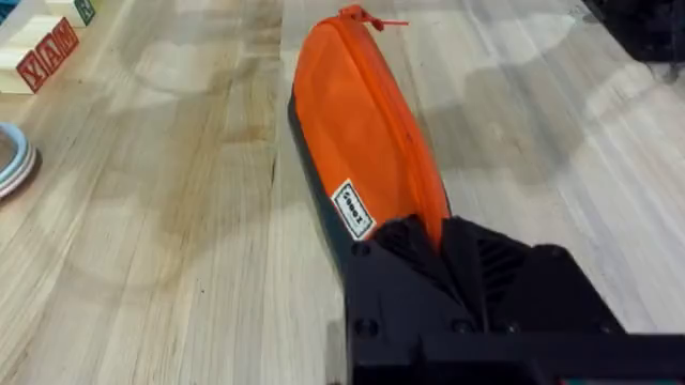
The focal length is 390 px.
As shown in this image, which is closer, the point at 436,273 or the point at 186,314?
the point at 436,273

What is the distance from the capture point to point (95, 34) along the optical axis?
1.409 feet

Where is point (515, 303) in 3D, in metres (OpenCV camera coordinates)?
(0.061, 0.037, 0.136)

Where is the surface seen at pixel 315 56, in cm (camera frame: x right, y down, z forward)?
(-1.5, -8.7, 24.1)

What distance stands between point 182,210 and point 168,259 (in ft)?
0.133

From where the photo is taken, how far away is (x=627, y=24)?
44.1cm

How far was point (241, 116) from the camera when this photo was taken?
0.354m

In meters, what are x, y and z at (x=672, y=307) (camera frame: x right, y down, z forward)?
(0.215, 0.072, 0.251)

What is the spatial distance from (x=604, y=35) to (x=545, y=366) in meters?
0.484

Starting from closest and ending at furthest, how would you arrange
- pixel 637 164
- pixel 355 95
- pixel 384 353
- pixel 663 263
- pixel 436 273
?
pixel 384 353 < pixel 436 273 < pixel 355 95 < pixel 663 263 < pixel 637 164

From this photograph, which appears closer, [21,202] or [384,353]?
[384,353]

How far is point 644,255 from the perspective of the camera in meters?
0.274

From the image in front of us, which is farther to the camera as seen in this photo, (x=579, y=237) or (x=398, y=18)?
(x=398, y=18)

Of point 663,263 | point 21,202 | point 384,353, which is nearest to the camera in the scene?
point 384,353

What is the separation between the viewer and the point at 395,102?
20.6 centimetres

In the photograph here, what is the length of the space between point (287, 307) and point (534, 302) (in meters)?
0.153

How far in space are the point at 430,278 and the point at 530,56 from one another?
0.362 meters

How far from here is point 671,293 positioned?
0.257 m

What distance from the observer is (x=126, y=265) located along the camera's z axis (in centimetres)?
26.2

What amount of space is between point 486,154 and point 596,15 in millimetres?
298

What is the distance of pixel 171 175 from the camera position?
31.0 centimetres

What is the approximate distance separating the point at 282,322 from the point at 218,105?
0.709 ft

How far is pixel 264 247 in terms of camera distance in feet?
0.893
